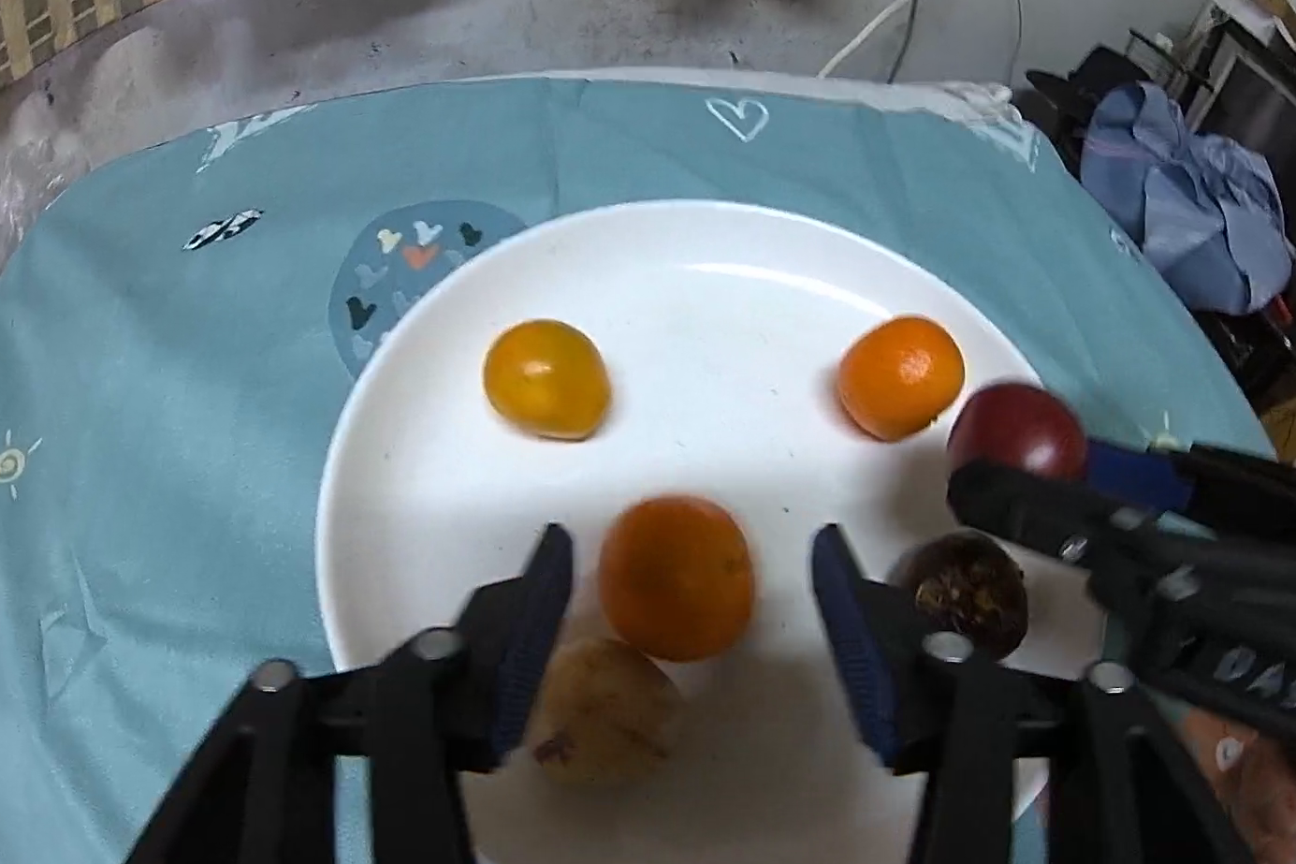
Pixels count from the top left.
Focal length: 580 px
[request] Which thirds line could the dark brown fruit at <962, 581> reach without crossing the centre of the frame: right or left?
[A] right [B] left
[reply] A
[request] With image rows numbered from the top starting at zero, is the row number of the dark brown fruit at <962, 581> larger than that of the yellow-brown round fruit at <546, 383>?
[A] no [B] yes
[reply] B
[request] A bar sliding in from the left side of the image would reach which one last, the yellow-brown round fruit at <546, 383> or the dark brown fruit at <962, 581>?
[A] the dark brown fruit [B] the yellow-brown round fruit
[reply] A
